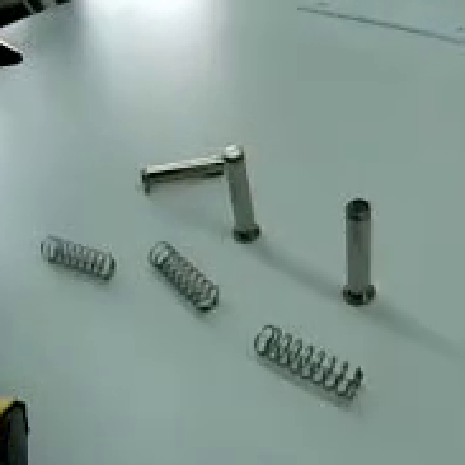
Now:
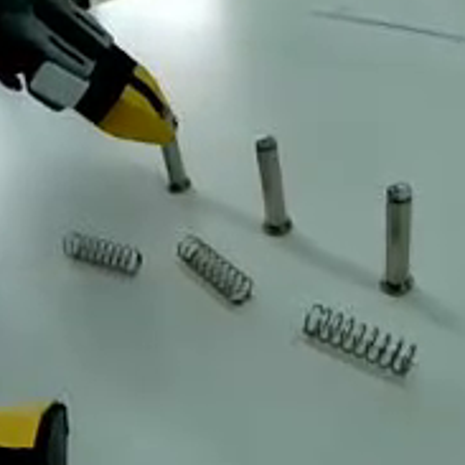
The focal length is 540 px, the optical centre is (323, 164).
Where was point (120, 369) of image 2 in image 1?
[93, 375]
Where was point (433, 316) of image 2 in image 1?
[396, 326]
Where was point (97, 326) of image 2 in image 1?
[72, 332]
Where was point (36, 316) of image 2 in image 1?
[15, 320]
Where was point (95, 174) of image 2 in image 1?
[73, 177]
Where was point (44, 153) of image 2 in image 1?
[24, 157]
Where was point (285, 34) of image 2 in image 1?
[267, 30]
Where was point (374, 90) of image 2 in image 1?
[351, 90]
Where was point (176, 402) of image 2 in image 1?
[145, 408]
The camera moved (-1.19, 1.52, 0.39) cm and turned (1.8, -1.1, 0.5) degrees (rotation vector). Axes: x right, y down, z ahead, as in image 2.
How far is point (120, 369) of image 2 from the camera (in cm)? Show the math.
In image 1: (93, 375)
Lens distortion: too large to triangulate
Depth ≈ 22.7 cm
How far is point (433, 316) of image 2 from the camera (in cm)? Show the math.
In image 1: (396, 326)
Lens distortion: too large to triangulate
Depth ≈ 24.9 cm
